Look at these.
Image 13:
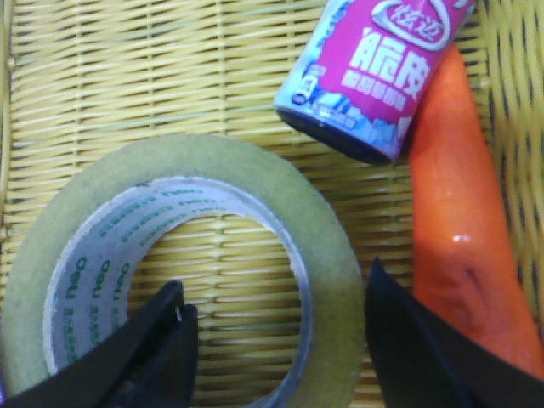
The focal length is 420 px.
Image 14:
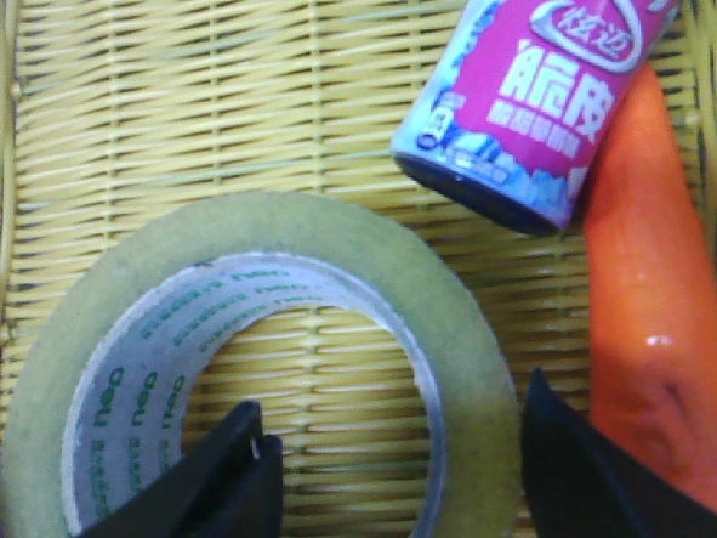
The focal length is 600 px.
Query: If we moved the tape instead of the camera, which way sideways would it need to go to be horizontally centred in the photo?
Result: Right.
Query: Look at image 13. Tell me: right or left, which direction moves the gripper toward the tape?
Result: Left.
